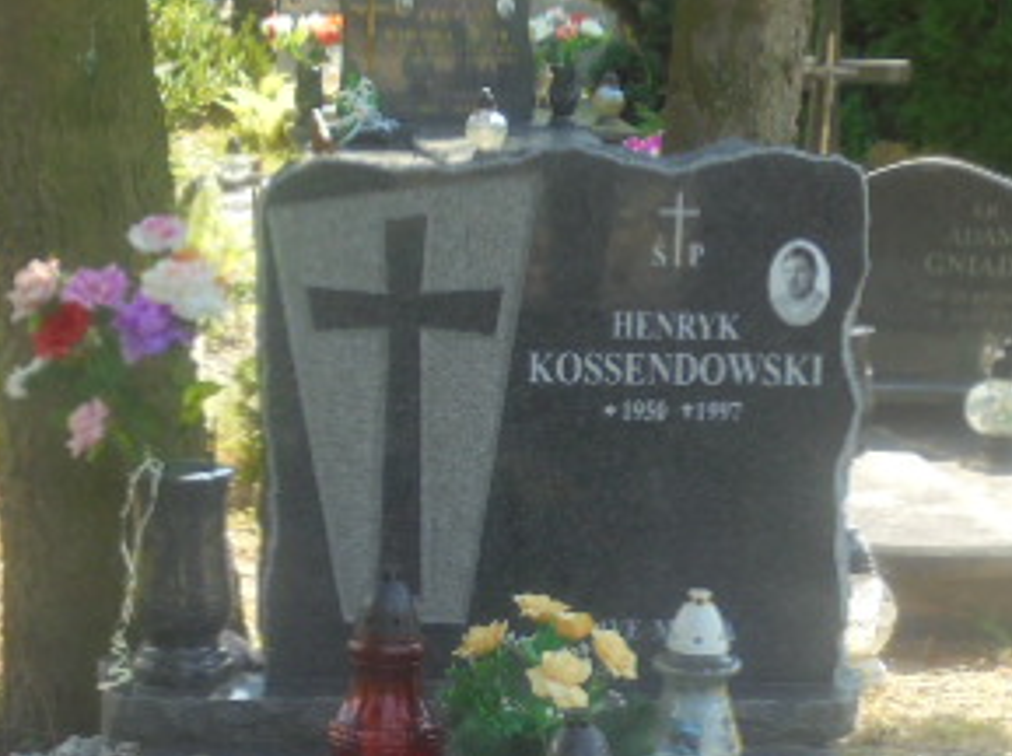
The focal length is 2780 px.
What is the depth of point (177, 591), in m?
3.855
